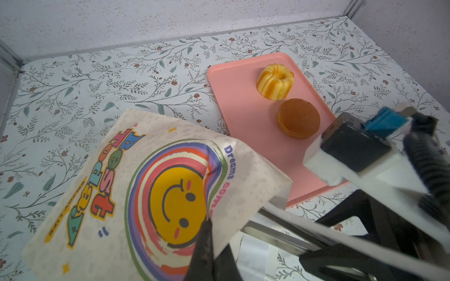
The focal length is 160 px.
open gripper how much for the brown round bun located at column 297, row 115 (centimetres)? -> 9.7 cm
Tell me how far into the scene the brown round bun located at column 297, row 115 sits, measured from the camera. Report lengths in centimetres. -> 35.3 cm
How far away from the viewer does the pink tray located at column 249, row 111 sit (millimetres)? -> 401 mm
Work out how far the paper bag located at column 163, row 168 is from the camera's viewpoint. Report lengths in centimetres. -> 13.4 cm
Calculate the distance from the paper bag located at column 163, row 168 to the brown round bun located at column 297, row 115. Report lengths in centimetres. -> 32.8 cm
